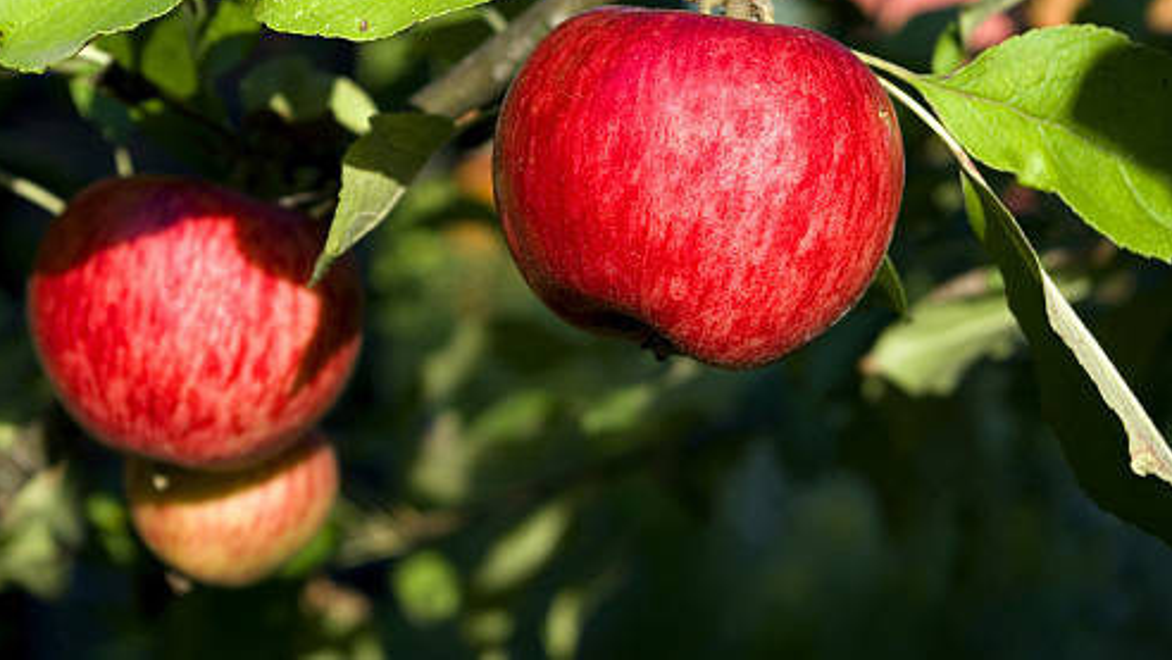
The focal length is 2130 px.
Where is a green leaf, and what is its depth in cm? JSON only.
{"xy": [1108, 415], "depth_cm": 38.9}
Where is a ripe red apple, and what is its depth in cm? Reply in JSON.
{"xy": [699, 179], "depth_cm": 38.3}
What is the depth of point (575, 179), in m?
0.388
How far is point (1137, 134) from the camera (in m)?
0.408
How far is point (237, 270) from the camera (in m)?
0.485
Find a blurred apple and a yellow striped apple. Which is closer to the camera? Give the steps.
Blurred apple: pixel (191, 320), depth ≈ 48.4 cm
Yellow striped apple: pixel (234, 511), depth ≈ 56.1 cm
Compare the depths: 48.4 < 56.1
Closer: blurred apple
